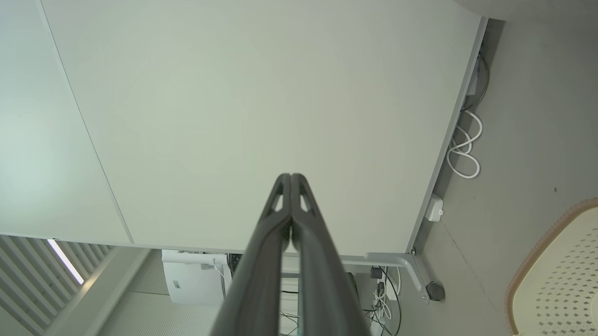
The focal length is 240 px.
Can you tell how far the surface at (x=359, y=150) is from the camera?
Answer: I'd estimate 75.0 centimeters.
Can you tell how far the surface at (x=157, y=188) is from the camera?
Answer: I'd estimate 83.1 centimeters.
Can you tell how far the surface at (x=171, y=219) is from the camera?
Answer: I'd estimate 90.4 centimeters.
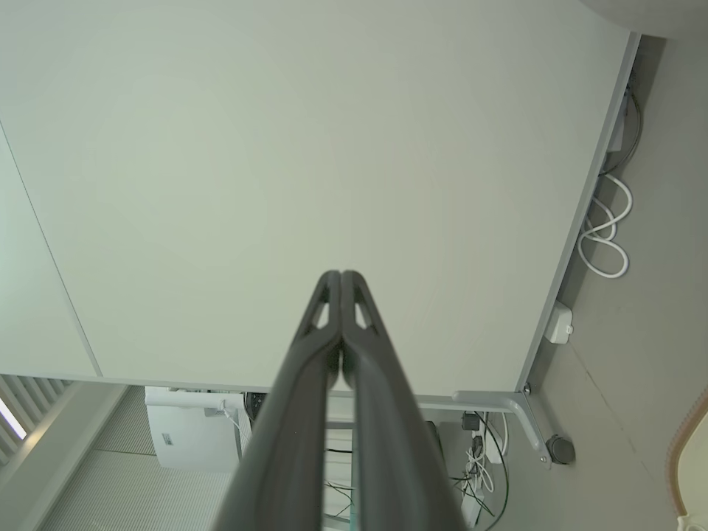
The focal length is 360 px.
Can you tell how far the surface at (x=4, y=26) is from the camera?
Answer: I'd estimate 55.0 centimeters.
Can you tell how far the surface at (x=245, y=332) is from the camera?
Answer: I'd estimate 89.0 centimeters.
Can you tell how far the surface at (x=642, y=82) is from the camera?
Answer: I'd estimate 64.4 centimeters.
